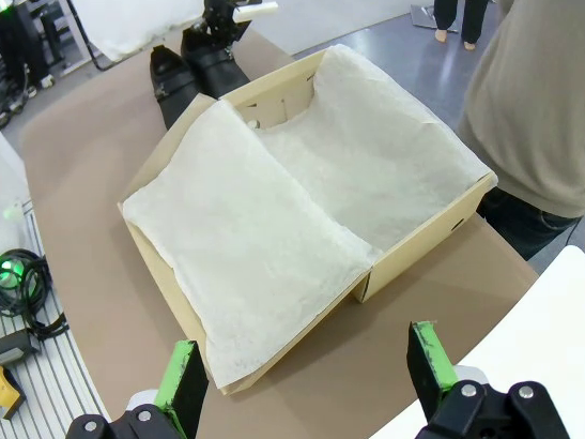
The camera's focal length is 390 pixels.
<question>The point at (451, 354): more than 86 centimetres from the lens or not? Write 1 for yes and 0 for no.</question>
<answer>0</answer>
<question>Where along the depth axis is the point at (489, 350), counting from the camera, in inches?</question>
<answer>14.6 inches</answer>
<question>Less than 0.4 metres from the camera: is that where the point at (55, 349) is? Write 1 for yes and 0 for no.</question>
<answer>0</answer>
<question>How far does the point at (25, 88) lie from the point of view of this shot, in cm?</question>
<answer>223.8 centimetres</answer>
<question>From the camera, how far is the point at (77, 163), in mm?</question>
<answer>669 millimetres</answer>
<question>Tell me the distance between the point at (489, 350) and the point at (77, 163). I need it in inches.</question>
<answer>29.3 inches</answer>
